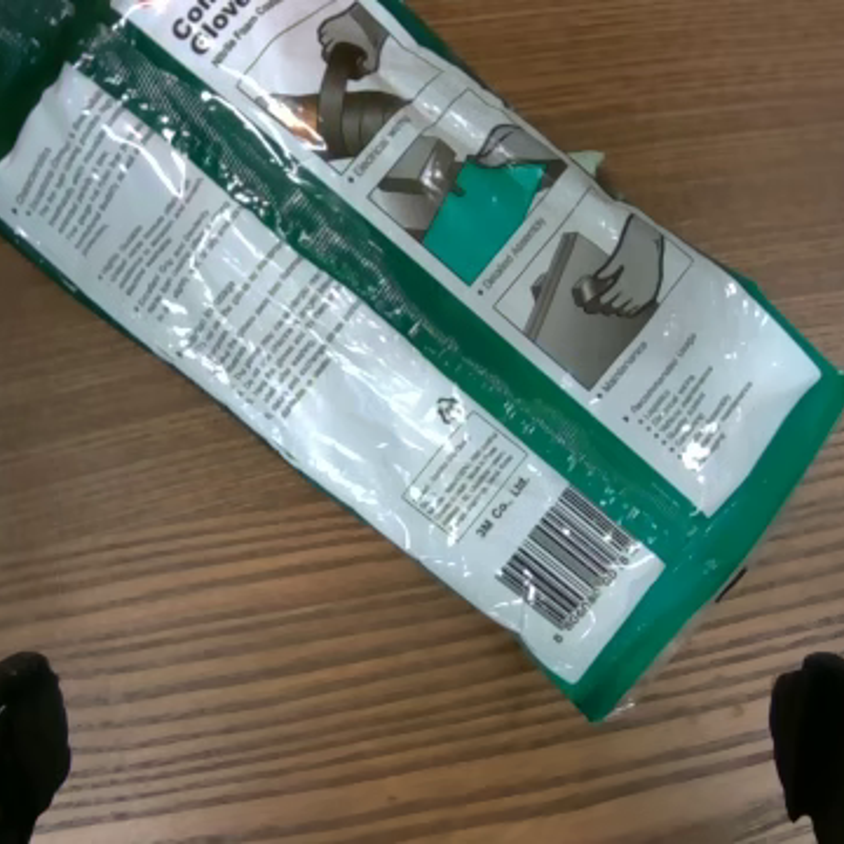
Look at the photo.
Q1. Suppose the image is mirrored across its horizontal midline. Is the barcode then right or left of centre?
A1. Right

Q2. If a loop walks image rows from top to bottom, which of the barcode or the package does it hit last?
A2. The barcode

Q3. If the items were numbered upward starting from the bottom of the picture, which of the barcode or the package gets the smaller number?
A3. The barcode

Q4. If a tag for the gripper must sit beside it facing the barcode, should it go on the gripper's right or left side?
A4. Right

